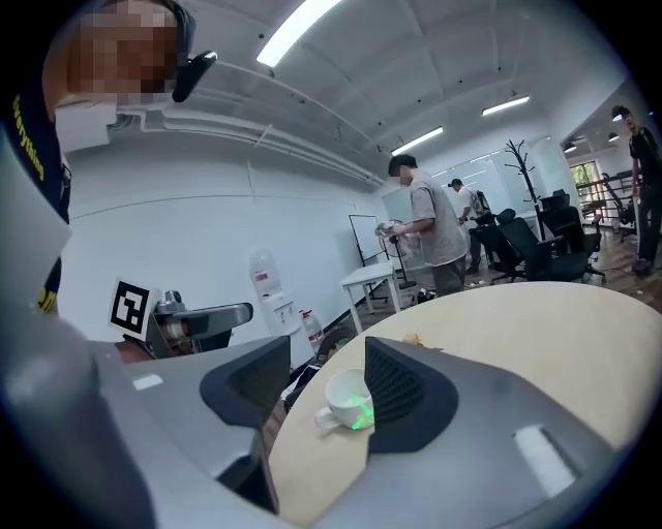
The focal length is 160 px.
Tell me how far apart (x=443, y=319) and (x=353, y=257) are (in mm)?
2668

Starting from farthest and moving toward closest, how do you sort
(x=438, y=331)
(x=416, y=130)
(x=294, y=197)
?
(x=416, y=130)
(x=294, y=197)
(x=438, y=331)

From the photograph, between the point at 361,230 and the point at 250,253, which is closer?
the point at 250,253

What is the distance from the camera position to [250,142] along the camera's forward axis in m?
1.54

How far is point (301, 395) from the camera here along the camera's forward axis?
34.0 cm

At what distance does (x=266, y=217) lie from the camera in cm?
194.8

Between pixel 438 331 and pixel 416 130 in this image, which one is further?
pixel 416 130

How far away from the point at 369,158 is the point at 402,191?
1309 millimetres

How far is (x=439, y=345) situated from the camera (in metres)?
0.37

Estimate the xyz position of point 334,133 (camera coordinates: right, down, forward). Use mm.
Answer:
(73, -2745, 2794)

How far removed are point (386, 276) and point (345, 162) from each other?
234.1cm

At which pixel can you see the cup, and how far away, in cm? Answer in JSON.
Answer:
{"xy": [347, 400], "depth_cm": 27.9}

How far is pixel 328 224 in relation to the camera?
109.58 inches

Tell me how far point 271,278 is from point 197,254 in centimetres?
82.6

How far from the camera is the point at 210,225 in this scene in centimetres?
144.3

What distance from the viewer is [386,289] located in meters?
3.38

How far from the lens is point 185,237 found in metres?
1.25

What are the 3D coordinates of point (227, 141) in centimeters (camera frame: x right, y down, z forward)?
(-148.3, -173.0, 165.1)
